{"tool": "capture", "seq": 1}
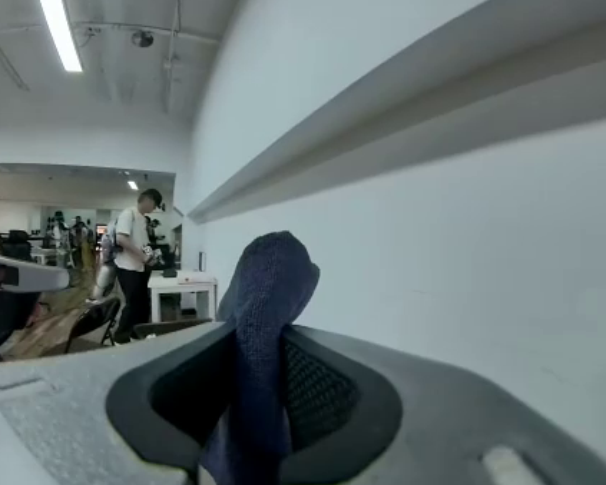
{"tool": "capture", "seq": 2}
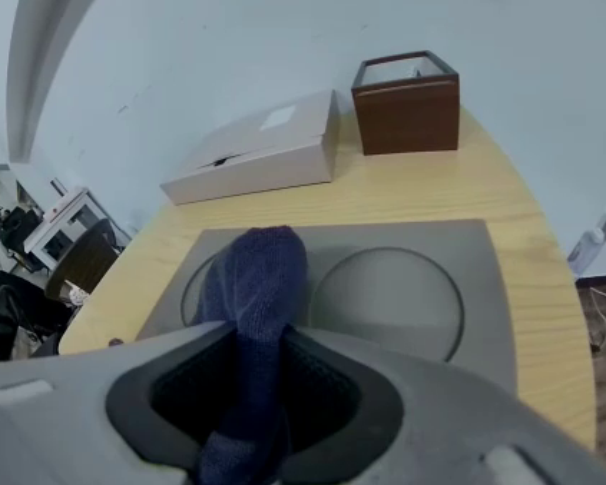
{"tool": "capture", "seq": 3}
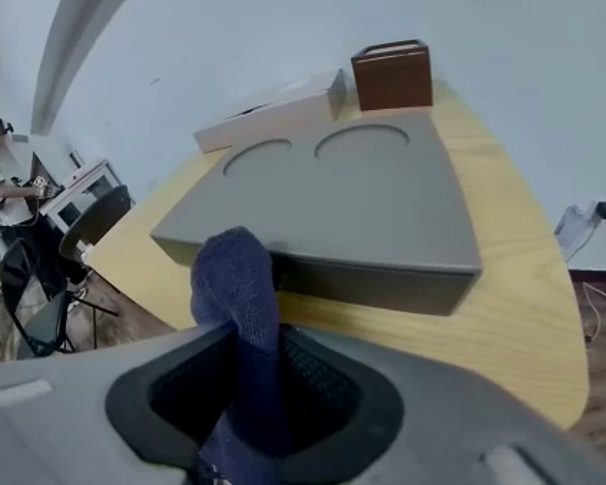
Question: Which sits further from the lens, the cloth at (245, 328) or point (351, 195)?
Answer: It's point (351, 195).

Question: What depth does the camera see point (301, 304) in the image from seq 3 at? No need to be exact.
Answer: Roughly 150 mm.

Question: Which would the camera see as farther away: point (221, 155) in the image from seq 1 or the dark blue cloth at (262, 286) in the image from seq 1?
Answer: Point (221, 155) in the image from seq 1, it's more distant.

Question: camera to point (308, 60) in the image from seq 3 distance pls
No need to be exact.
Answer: It's 444 mm away.

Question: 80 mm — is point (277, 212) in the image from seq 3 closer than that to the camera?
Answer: No.

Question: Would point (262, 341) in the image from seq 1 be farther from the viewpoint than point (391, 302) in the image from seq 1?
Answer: No.

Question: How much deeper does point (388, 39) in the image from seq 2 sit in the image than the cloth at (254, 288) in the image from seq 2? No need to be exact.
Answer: My estimate is 182 mm.

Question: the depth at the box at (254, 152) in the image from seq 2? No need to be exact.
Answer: The camera is 277 mm from the box at (254, 152) in the image from seq 2.

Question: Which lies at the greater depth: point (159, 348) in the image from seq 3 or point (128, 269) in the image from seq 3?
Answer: That would be point (128, 269) in the image from seq 3.

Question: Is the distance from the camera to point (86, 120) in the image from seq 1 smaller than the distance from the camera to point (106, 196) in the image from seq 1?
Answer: Yes.

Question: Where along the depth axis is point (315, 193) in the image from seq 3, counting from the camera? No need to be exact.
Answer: The depth is 145 mm.

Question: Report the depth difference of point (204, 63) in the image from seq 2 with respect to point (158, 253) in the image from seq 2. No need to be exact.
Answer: Roughly 73 mm.

